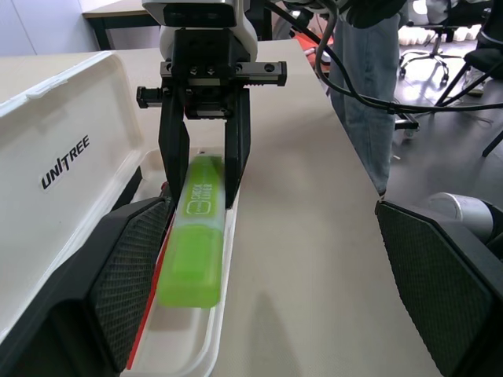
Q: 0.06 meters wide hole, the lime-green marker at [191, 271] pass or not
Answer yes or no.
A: Yes
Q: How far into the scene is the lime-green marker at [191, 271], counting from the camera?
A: 133 millimeters
